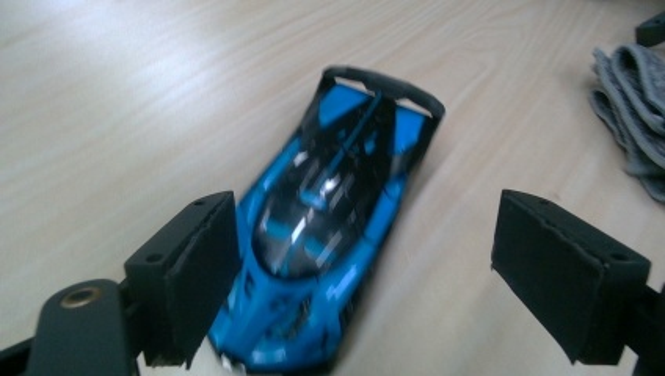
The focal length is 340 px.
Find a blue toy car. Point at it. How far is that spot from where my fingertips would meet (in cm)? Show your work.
Where the fingertips would meet: pixel (361, 210), depth ≈ 11.4 cm
Blue toy car: pixel (319, 204), depth ≈ 14.7 cm
Ahead = object depth - fingertip depth = 14.7 - 11.4 = 3.3 cm
Right of the fingertips ≈ -1.5 cm
Down from the fingertips ≈ -0.1 cm
Distance = √(ahead² + right² + down²) = √(3.3² + (-1.5)² + (-0.1)²) = 3.6 cm
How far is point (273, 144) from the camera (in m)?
0.198
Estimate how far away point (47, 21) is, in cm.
25.3
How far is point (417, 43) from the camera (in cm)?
26.0
